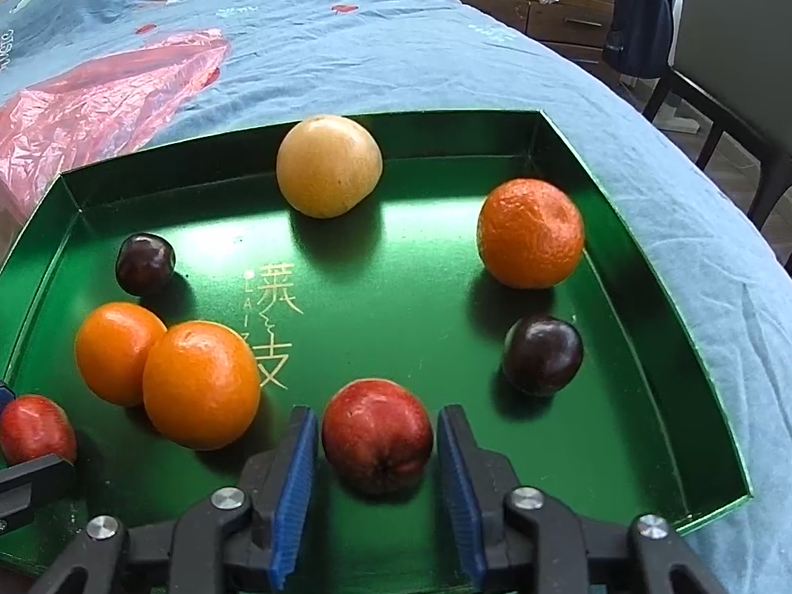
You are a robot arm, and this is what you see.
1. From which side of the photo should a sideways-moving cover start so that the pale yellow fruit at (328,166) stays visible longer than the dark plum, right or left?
left
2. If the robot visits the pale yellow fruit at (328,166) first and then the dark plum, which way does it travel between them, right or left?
left
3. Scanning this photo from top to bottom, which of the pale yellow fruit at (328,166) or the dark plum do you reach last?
the dark plum
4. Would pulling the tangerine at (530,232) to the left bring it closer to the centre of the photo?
yes
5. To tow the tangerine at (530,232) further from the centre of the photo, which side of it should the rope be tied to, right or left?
right
